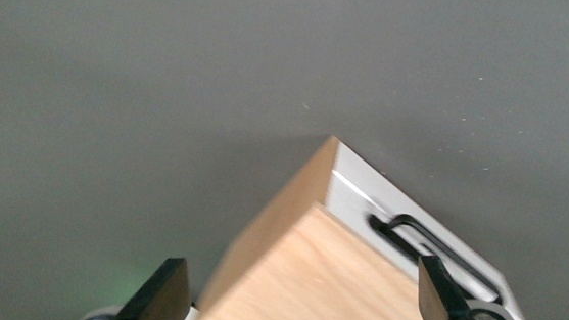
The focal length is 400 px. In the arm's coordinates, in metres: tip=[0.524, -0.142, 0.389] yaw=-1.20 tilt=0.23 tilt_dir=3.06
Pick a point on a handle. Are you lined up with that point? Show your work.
Handle: pixel (434, 243)
Spot straight below the gripper: (351, 96)
Gap right in the image ≈ 0.098 m
Gap up in the image ≈ -0.132 m
Image right, in the arm's axes = (cos(yaw), sin(yaw)) = (cos(-1.20), sin(-1.20)) = (0.362, -0.932)
Image up, in the arm's axes = (-sin(yaw), cos(yaw)) = (0.932, 0.362)
Move = gap right · image right + gap up · image up = 0.098 · (0.362, -0.932) + (-0.132) · (0.932, 0.362) = (-0.088, -0.139) m
Target = tip + move = (0.524, -0.142) + (-0.088, -0.139) = (0.436, -0.281) m
Distance to move = √((-0.088)² + (-0.139)²) = 0.165 m
Lined up (within 0.02 m)? 0.165 ≥ 0.02, so no
